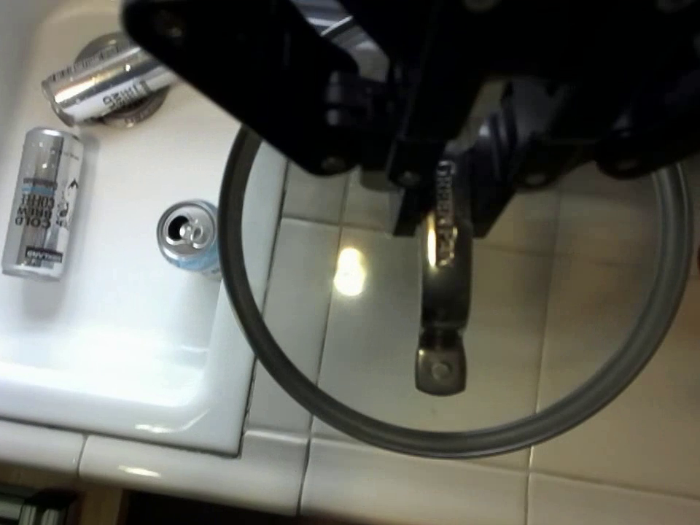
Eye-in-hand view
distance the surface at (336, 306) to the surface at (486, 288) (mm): 89
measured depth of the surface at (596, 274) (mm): 316
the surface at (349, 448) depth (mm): 291
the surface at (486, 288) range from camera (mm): 316
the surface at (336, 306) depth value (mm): 315
